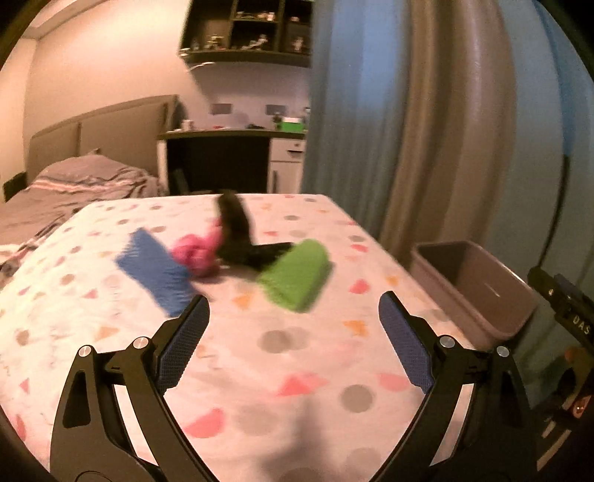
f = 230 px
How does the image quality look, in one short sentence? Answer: The image is somewhat soft, with warm-toned indoor lighting.
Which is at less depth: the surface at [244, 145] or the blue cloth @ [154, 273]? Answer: the blue cloth @ [154, 273]
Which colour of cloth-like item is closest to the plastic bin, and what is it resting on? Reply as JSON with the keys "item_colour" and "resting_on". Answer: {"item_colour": "green", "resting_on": "patterned tablecloth"}
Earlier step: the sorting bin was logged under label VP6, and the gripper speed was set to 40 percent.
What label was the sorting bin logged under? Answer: Label VP6
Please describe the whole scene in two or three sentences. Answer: A gripper with two dark jaws reaches over a table covered in a pale cloth with coloured shapes, where blue, pink, black and green soft-looking items lie in a group. An open plastic bin sits at the right side of the table. Behind it are a bed, a desk with a shelf unit above, and long blue and brown curtains.
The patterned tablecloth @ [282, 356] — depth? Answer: 19.7 centimetres
